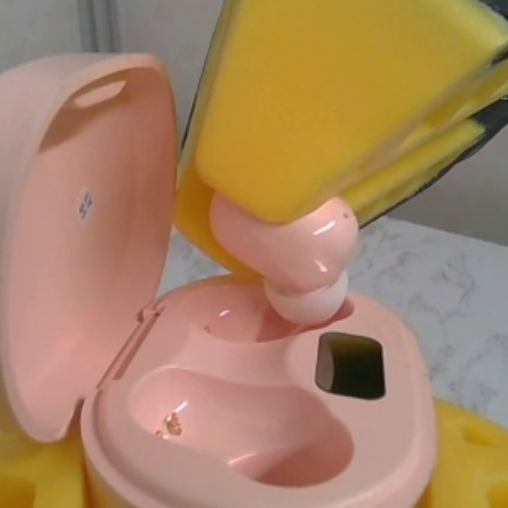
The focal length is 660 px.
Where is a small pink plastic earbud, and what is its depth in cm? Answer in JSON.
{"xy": [302, 257], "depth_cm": 8.8}
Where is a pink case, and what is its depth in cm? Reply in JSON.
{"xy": [259, 485], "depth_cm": 6.3}
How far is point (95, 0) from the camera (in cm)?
78.0
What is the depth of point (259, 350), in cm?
8.6
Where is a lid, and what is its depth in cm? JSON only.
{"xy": [51, 199], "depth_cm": 8.0}
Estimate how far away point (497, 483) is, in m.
0.069
